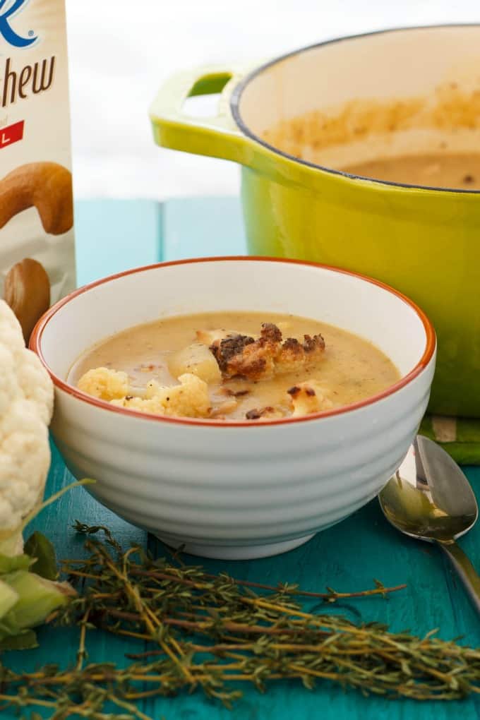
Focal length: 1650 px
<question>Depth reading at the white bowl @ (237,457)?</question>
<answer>~59.8 cm</answer>
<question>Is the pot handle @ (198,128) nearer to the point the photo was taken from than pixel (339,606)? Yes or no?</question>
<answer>no</answer>
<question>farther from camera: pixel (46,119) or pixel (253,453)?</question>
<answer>pixel (46,119)</answer>
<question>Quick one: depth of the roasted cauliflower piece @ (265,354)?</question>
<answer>~67.0 cm</answer>
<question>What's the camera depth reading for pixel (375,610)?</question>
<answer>~62.8 cm</answer>
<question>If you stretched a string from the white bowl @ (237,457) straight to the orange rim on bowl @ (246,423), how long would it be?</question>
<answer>~1.3 cm</answer>
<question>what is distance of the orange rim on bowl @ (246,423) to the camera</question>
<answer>~59.5 cm</answer>
